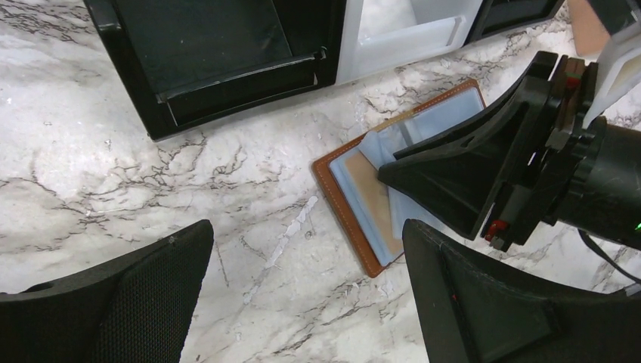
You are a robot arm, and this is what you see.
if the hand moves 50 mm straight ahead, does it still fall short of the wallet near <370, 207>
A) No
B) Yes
B
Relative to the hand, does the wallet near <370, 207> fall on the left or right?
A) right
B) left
A
